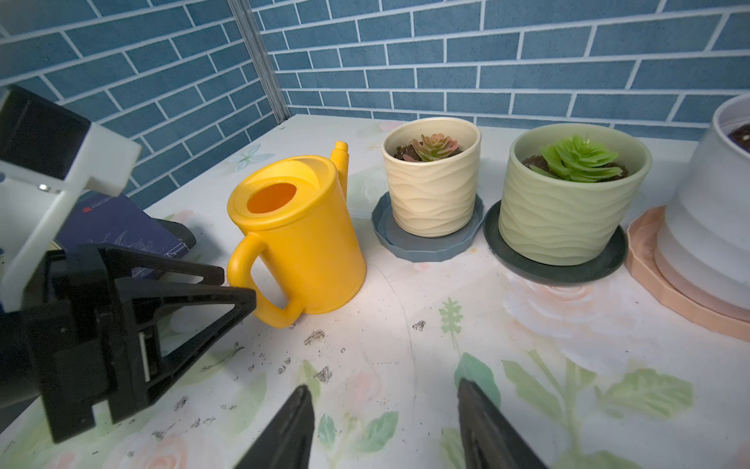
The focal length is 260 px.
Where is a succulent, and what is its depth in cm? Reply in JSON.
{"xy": [576, 158], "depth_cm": 23.1}
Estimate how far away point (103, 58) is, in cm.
48.1
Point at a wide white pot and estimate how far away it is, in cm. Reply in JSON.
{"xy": [433, 188], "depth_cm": 26.9}
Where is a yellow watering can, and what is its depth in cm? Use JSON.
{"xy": [287, 210], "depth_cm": 19.8}
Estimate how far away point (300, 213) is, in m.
0.199
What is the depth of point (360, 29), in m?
0.541
